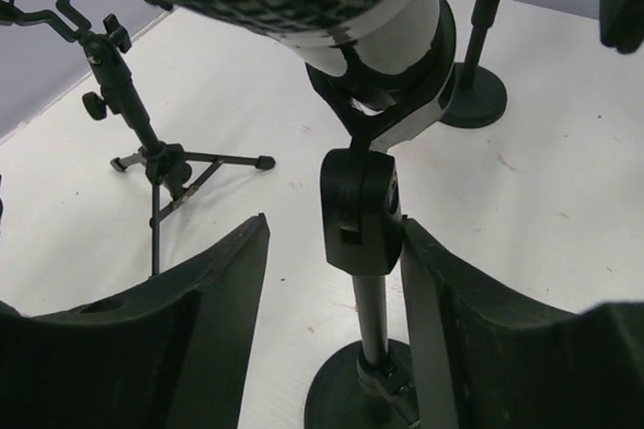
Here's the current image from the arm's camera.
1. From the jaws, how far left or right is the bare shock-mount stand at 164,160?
left 6.3 inches
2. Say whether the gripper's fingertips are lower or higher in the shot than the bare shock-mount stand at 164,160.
lower
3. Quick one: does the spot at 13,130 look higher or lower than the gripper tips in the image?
higher
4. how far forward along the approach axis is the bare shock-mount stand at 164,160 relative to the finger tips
roughly 6.9 inches
